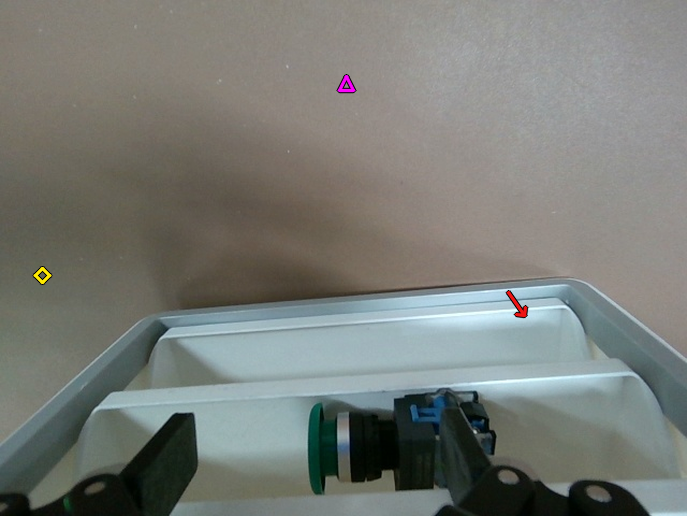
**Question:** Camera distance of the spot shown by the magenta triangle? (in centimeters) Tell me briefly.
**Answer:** Depth: 23 centimeters.

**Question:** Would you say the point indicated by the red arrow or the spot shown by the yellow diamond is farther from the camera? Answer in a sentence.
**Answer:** The spot shown by the yellow diamond sits farther back.

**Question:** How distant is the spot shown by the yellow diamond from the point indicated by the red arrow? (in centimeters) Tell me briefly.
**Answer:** Roughly 32 centimeters.

